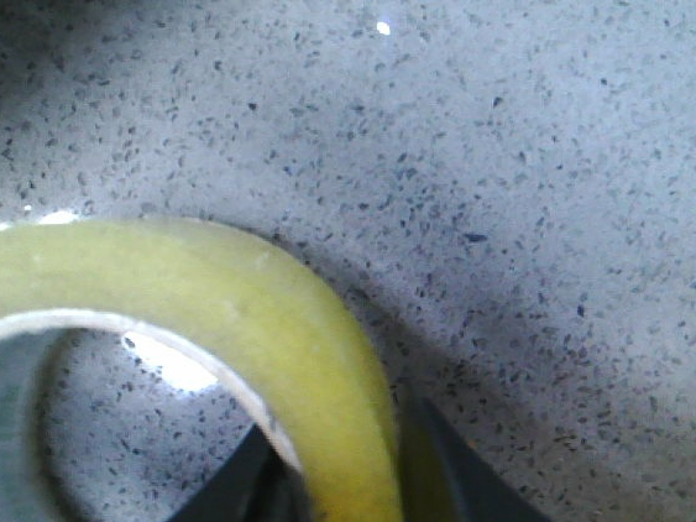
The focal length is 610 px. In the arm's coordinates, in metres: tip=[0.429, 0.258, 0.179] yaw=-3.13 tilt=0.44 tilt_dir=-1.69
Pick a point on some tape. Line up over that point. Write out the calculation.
Tape: at (209, 290)
Where the gripper would land: (351, 449)
Error right in the picture ≈ -0.023 m
Error up in the picture ≈ 0.029 m
Picture right, in the arm's axes = (cos(yaw), sin(yaw)) = (cos(-3.13), sin(-3.13)) = (-1.000, -0.012)
Picture up, in the arm's axes = (-sin(yaw), cos(yaw)) = (0.012, -1.000)
Move = error right × picture right + error up × picture up = -0.023 × (-1.000, -0.012) + 0.029 × (0.012, -1.000) = (0.023, -0.029) m
New position = tip + move = (0.429, 0.258) + (0.023, -0.029) = (0.452, 0.229) m
Length of the move = √(0.023² + (-0.029)²) = 0.037 m
Lined up before moving (within 0.02 m)? 0.037 ≥ 0.02, so no
